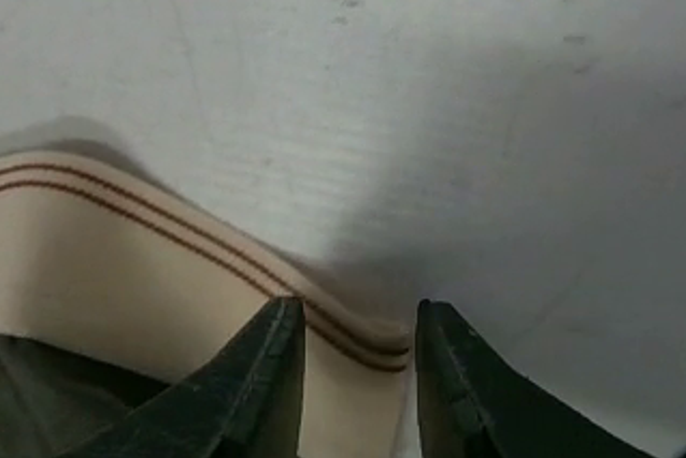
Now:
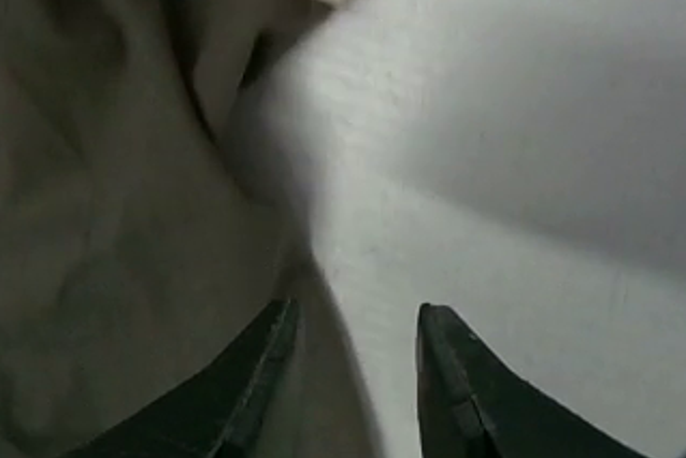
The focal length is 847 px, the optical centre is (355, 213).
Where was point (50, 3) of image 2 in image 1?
hidden
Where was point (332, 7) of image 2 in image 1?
hidden
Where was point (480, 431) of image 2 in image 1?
on the gripper
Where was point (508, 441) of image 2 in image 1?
on the gripper
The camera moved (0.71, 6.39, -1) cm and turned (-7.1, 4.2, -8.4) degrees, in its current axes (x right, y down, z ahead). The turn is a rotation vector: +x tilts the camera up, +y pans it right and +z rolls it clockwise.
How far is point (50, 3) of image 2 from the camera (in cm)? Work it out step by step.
Same point in image 1: hidden, so can't triangulate
Depth by eye ≈ 19.3 cm
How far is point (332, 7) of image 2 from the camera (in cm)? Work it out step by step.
Same point in image 1: hidden, so can't triangulate
Depth by eye ≈ 17.6 cm
